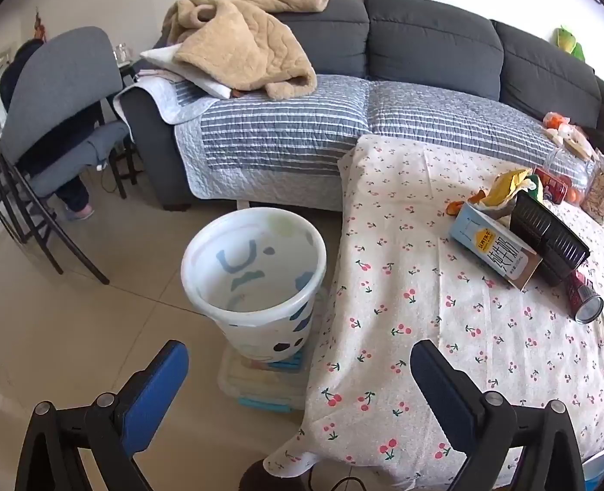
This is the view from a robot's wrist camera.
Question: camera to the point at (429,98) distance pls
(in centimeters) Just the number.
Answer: 67.2

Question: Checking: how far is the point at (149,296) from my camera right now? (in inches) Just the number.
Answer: 27.2

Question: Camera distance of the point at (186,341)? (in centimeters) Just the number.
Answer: 58.5

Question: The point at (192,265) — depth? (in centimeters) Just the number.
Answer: 33.6

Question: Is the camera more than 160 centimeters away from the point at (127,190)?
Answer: nope

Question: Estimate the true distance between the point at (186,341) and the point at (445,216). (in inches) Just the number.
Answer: 24.4

